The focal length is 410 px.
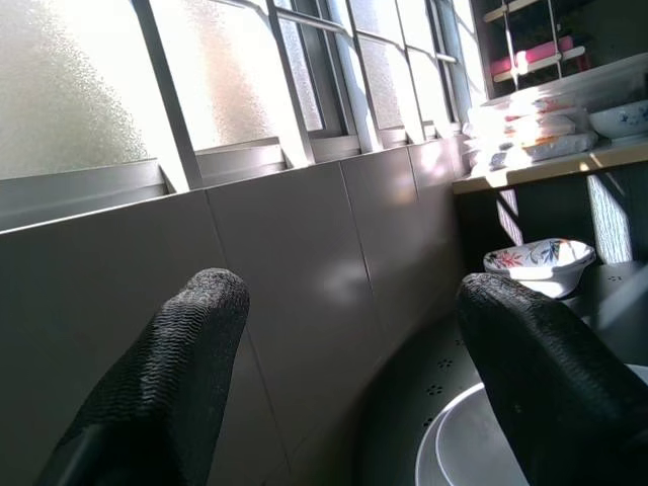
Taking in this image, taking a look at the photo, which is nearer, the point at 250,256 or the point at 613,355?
the point at 613,355

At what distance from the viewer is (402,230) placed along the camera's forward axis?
1.937 feet

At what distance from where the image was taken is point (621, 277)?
0.594 metres

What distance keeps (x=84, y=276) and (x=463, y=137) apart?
2.623 ft

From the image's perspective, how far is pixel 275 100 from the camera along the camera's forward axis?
1.675ft

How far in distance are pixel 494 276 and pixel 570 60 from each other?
1211mm

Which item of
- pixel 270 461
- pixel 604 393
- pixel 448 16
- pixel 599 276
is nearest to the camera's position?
pixel 604 393

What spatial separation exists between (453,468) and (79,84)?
1.362 feet

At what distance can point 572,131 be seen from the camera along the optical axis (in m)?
0.742

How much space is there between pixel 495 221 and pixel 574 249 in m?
0.179

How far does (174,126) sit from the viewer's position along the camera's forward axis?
1.177 ft

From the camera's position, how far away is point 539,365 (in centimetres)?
6.8

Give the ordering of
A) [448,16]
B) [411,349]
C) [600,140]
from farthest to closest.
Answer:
[448,16], [600,140], [411,349]

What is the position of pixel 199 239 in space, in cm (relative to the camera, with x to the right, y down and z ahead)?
(-9.5, -0.2, 30.8)

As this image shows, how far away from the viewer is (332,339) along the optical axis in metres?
0.427

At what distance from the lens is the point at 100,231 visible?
250 mm

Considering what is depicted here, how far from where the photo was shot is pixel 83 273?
240 mm

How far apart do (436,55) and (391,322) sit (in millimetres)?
744

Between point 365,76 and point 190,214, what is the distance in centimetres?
47.5

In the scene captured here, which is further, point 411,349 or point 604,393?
point 411,349

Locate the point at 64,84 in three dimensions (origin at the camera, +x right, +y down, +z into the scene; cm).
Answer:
(-22.3, -13.4, 34.8)

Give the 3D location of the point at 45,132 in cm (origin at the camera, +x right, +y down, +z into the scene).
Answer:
(-22.7, -8.8, 32.9)

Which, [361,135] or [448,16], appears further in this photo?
[448,16]
